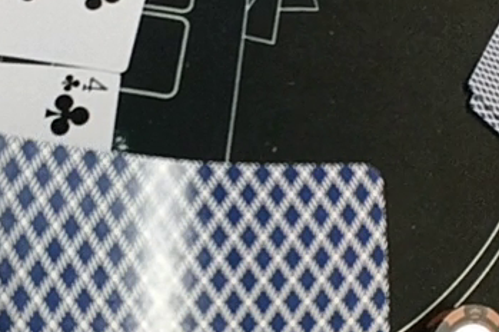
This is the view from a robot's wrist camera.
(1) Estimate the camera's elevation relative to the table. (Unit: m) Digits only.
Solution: 0.15
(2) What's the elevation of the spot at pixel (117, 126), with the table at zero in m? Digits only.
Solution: 0.00
